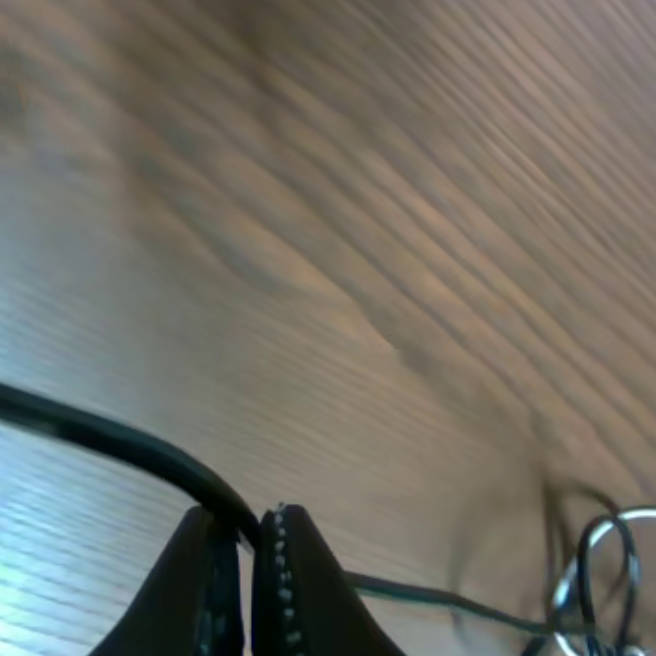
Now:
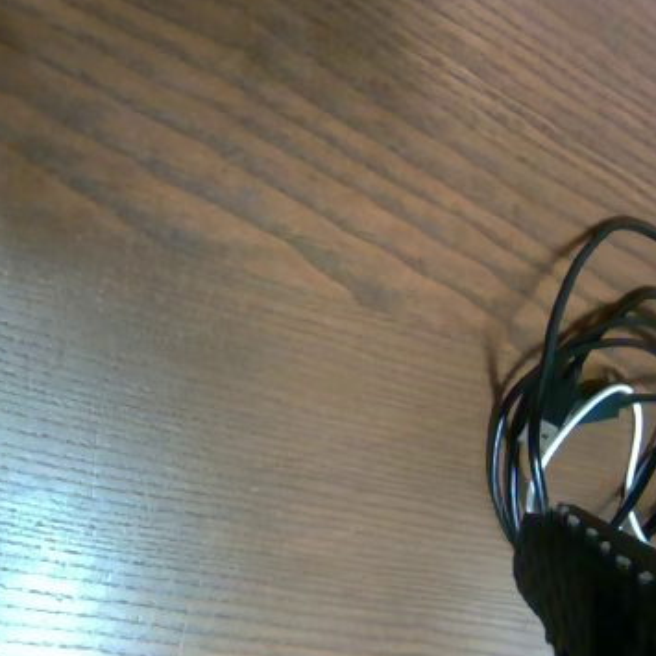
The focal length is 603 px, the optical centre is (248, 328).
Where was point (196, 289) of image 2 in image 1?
[262, 324]
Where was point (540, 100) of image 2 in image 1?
[600, 211]
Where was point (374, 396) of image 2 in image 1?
[399, 453]
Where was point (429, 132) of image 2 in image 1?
[498, 221]
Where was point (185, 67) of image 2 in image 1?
[297, 123]
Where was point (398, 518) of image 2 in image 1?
[397, 572]
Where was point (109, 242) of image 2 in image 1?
[195, 268]
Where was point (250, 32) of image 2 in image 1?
[360, 102]
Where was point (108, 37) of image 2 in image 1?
[235, 84]
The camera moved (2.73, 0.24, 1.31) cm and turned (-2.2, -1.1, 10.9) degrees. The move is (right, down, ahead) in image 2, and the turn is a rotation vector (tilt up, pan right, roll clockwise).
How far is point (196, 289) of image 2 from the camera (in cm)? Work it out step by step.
In image 1: (262, 324)
Lens distortion: small
Corrected for the turn = (262, 324) rotated by (2.2, 1.1, -10.9) degrees = (270, 297)
Parallax in x = 270 − 196 = 74 px
Pixels from centre = 270 − 248 = 22 px
Depth = (focal length × move right − pixels from centre × move ahead) ÷ parallax = (603 × 2.73 − 22 × 1.31) ÷ 74 = (1646.19 − 28.82) ÷ 74 = 1617.37 ÷ 74 = 21.9 cm
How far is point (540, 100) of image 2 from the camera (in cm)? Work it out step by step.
In image 1: (600, 211)
Lens distortion: small
Corrected for the turn = (600, 211) rotated by (2.2, 1.1, -10.9) degrees = (588, 118)
Parallax in x = 588 − 540 = 48 px
Pixels from centre = 588 − 248 = 340 px
Depth = (focal length × move right − pixels from centre × move ahead) ÷ parallax = (603 × 2.73 − 340 × 1.31) ÷ 48 = (1646.19 − 445.4) ÷ 48 = 1200.79 ÷ 48 = 25.0 cm
